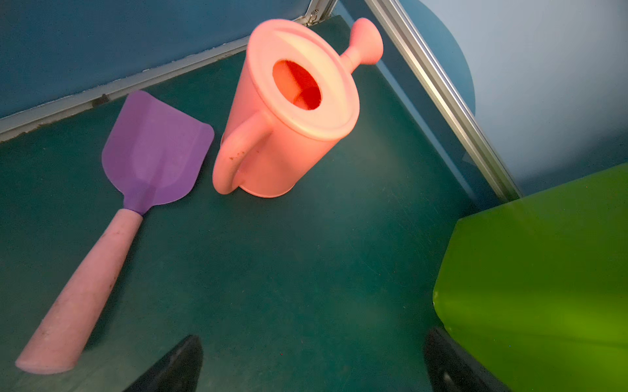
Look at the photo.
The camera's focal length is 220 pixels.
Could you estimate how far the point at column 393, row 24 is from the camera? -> 361 millimeters.
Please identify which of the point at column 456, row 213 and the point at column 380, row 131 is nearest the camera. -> The point at column 380, row 131.
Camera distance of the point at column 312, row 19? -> 414 millimeters.
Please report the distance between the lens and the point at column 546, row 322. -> 236 millimeters.
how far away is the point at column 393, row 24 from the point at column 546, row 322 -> 435 millimeters.
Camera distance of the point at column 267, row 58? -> 149 millimeters.
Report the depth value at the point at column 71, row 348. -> 134 millimeters.
